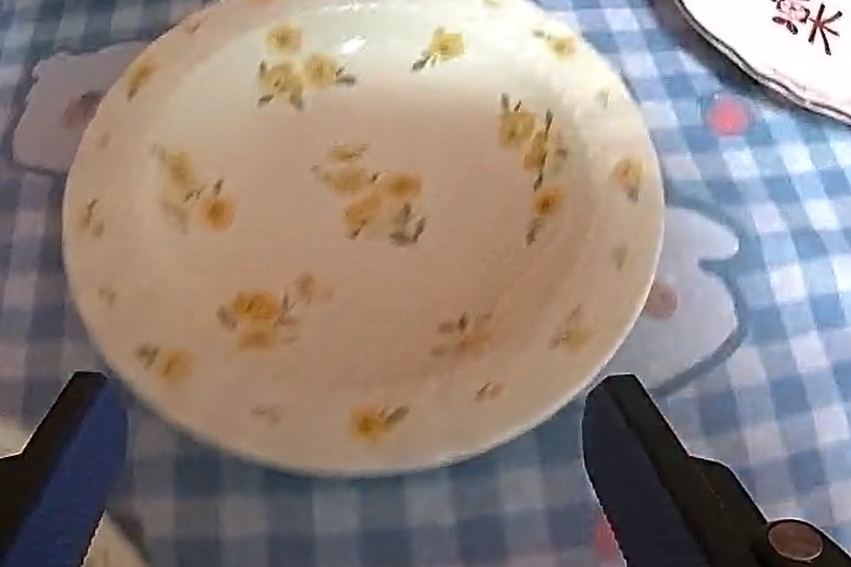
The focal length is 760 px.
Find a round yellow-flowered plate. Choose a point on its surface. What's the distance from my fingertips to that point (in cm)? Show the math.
Where the fingertips would meet: at (358, 398), depth ≈ 12.9 cm
Round yellow-flowered plate: at (361, 214), depth ≈ 27.7 cm
Ahead = object depth − fingertip depth = 27.7 − 12.9 = 14.8 cm
Right of the fingertips ≈ 0.2 cm
Down from the fingertips ≈ -2.7 cm
Straight-line distance = √(ahead² + right² + down²) = √(14.8² + 0.2² + (-2.7)²) = 15.0 cm
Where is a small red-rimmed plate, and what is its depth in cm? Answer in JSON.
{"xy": [821, 1], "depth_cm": 33.2}
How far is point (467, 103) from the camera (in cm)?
29.3
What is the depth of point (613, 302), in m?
0.222
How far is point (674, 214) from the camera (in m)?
0.276
